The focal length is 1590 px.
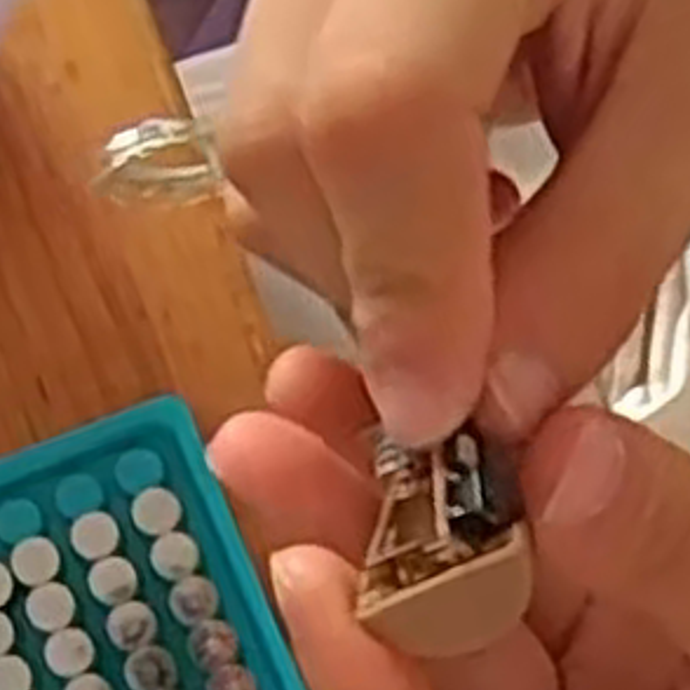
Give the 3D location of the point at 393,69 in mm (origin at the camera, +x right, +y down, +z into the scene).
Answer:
(5, -27, 164)

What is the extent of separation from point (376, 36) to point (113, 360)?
0.24 m

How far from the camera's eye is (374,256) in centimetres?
17.3

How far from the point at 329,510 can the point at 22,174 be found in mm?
242

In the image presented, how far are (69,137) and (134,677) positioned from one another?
14.1 centimetres

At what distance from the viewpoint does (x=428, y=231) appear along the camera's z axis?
171mm

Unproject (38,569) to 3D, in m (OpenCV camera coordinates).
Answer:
(-0.072, 0.052, 0.366)

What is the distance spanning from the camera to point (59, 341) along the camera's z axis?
404mm

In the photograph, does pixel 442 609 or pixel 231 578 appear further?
pixel 231 578

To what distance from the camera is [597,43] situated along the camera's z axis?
0.19m

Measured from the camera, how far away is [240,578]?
1.222ft

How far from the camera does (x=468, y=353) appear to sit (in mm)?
176

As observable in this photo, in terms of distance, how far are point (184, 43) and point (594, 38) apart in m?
0.37

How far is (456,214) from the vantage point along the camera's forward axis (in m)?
0.17

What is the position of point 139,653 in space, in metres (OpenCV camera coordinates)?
(-0.048, 0.072, 0.365)

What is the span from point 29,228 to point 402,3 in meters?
0.26

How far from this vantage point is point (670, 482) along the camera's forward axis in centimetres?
18.4

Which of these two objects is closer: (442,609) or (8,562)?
(442,609)

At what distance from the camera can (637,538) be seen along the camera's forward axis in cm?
18.4

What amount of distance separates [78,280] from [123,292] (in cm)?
1.2
